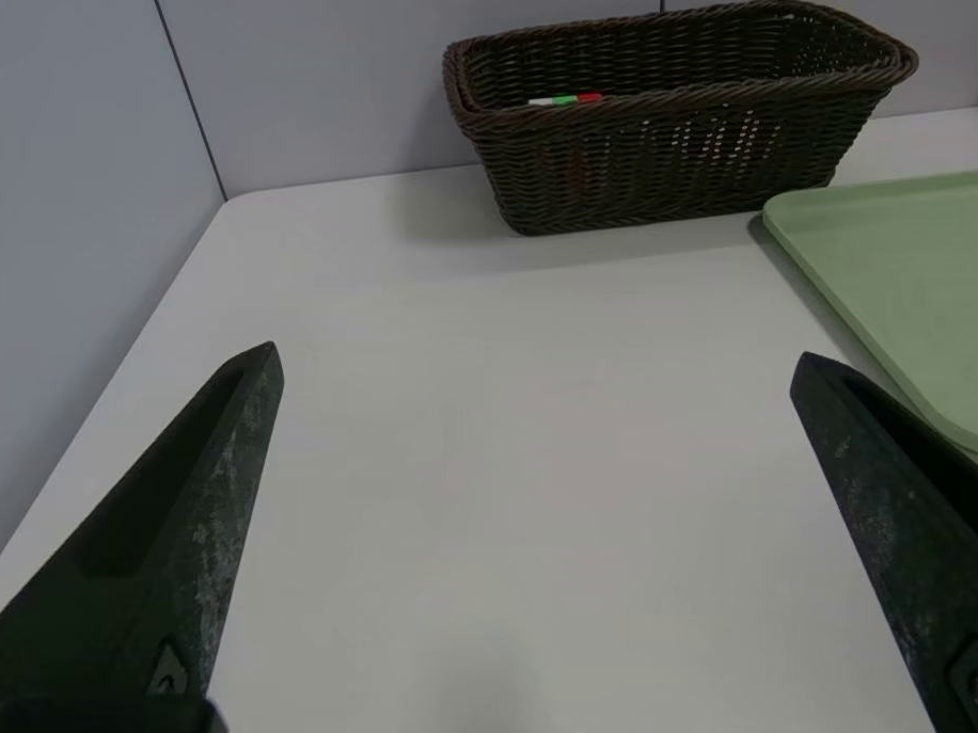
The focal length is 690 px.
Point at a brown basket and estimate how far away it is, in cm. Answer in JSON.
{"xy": [742, 86], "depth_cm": 40.8}
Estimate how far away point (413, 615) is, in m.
0.264
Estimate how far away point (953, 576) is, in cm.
8.0
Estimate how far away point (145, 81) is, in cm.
52.2
